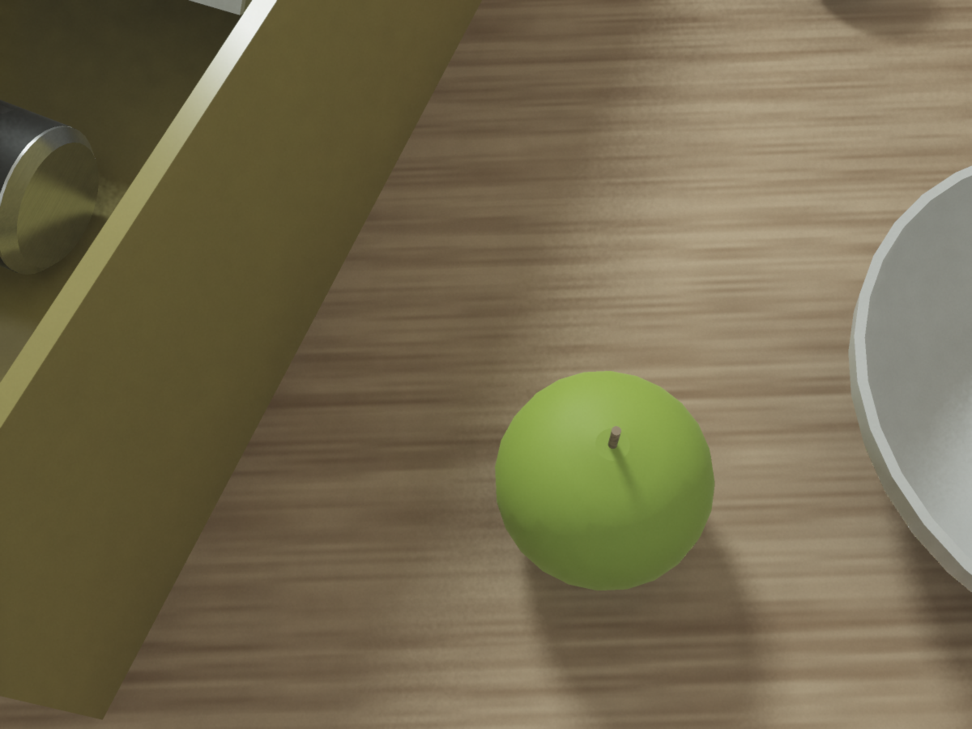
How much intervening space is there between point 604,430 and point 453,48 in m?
0.201

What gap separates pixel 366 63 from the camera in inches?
12.19

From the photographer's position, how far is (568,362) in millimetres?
330

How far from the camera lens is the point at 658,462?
254 mm

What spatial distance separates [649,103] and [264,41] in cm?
18.1

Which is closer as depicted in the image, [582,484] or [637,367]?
[582,484]

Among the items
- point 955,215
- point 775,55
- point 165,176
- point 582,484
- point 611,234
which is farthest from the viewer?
point 775,55

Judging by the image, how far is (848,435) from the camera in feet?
1.038

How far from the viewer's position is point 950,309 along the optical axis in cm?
32.3

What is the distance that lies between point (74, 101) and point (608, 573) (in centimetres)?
28.1

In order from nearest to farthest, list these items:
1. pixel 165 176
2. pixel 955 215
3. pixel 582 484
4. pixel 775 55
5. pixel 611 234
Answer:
pixel 165 176, pixel 582 484, pixel 955 215, pixel 611 234, pixel 775 55

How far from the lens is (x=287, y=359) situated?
329 mm

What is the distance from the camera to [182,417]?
0.883ft

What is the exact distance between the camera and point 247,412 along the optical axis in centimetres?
31.1

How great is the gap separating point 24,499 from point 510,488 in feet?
0.399

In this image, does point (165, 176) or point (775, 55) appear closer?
point (165, 176)

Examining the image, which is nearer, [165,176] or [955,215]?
[165,176]

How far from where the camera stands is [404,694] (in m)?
0.285

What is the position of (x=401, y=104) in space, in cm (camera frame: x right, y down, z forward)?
(-3.1, -9.6, 35.2)

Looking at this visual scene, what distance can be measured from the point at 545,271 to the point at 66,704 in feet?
0.667

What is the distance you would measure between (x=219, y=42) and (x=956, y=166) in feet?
0.962

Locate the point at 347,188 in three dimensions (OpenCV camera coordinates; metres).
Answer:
(-0.047, -0.061, 0.330)

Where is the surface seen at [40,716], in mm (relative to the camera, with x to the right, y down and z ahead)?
(-132, 105, 285)
